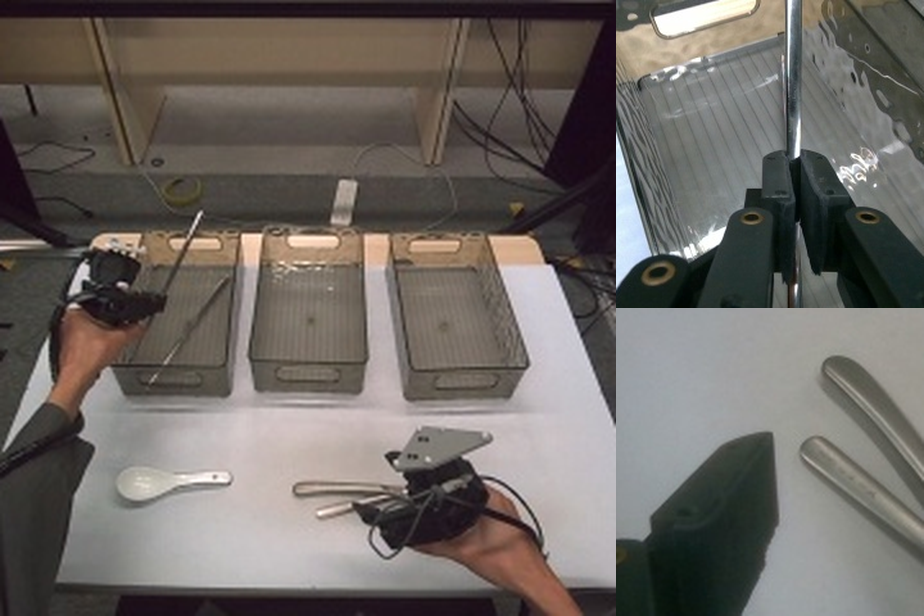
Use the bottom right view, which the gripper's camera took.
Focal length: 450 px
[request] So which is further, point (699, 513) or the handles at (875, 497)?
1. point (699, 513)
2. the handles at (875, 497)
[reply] 2
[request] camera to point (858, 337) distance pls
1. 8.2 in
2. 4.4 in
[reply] 1
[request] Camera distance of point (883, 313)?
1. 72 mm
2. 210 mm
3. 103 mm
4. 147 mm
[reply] 2
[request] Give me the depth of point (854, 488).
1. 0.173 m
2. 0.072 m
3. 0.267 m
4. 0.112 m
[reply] 1
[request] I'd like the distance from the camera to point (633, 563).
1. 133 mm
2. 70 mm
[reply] 2
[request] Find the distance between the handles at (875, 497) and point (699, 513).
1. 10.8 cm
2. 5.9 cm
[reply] 1
